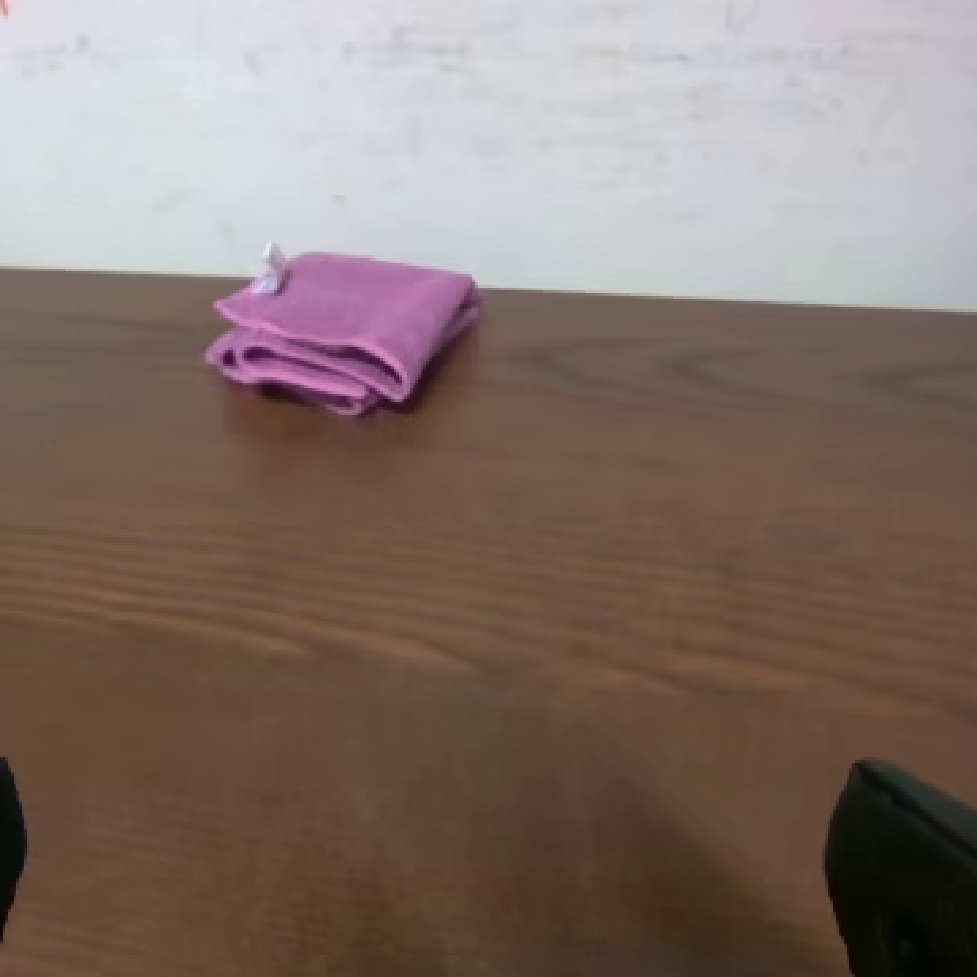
> If we only count the gripper's forward direction, how far is the purple cloth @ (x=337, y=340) from the fingertips? (Unit: meters)
0.368 metres
> Which way should the end effector shift to line up with the purple cloth, left or right?
left
